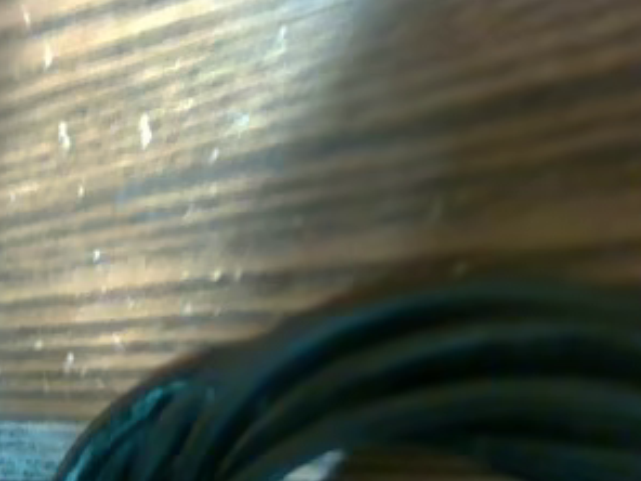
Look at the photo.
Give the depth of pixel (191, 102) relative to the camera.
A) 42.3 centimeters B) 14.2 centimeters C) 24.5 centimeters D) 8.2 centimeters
D
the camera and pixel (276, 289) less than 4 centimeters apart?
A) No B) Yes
A
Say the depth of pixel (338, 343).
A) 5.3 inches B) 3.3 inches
B
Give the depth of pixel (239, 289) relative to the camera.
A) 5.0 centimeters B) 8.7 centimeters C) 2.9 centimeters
B
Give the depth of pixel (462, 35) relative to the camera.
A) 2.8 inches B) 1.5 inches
A
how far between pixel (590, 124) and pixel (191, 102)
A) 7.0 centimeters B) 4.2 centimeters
B
